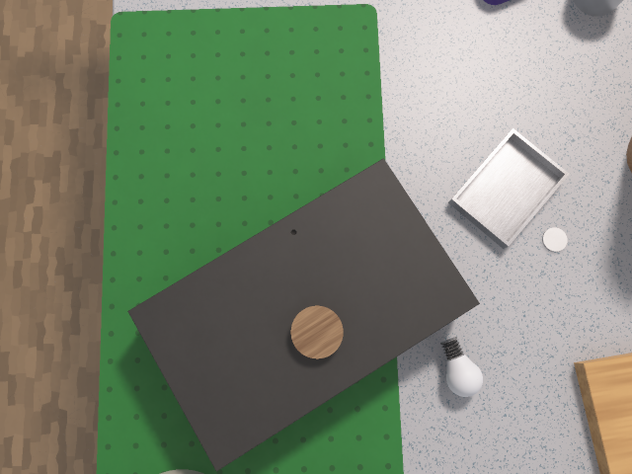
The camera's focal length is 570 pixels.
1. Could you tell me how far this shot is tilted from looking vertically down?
10°
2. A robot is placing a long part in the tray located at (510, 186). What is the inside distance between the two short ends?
2.9 inches
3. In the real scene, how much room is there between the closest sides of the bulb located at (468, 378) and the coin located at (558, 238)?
4.1 inches
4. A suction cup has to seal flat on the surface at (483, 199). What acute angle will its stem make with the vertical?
0°
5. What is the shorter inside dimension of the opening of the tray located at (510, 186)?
2.0 inches
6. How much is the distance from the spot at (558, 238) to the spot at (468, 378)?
5.4 inches
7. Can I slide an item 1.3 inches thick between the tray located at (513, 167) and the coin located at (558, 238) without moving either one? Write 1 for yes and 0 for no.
0
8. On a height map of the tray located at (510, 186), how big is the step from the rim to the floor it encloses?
0.4 inches
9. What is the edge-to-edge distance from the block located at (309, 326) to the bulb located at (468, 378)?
0.5 inches
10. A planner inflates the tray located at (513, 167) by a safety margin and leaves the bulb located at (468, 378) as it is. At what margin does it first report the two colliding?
3.2 inches
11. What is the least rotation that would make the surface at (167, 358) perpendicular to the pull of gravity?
0°
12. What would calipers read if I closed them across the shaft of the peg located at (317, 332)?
1.4 inches
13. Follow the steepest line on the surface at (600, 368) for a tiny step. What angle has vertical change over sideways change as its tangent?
0°
